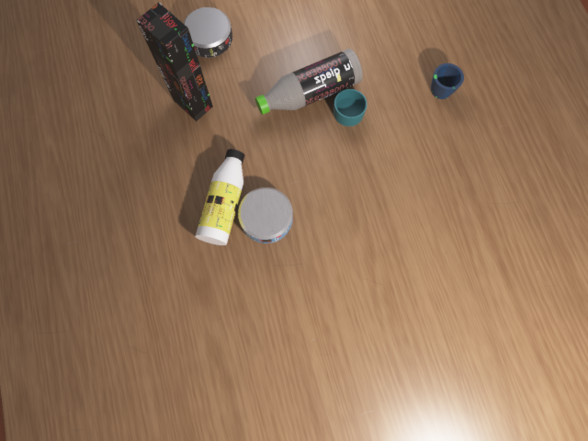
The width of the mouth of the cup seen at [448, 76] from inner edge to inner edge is 1.6 inches.
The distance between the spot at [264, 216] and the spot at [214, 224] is 3.0 inches.
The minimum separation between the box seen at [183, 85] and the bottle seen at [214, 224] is 3.5 inches.
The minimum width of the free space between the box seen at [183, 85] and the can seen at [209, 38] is 2.4 inches.
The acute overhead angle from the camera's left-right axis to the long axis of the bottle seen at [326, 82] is 26 deg.
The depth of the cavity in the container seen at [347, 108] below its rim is 0.9 inches.
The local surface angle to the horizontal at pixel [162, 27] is 0 deg.
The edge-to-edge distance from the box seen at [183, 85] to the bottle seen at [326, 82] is 2.9 inches.
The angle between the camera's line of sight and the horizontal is 74 deg.
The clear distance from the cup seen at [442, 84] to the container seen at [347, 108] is 4.7 inches.
